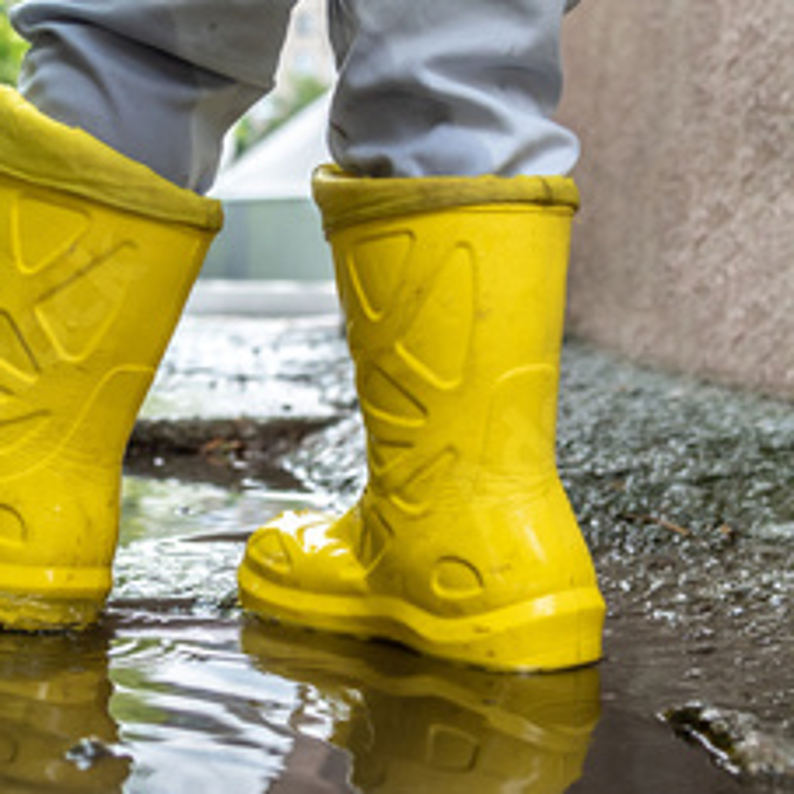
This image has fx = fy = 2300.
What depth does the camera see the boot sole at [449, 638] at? 33.7 in
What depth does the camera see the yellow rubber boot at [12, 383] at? 35.5 in
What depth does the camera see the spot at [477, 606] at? 33.6 in
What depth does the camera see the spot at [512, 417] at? 34.6 in
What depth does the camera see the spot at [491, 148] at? 35.1 in
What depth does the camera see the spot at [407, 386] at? 34.9 in
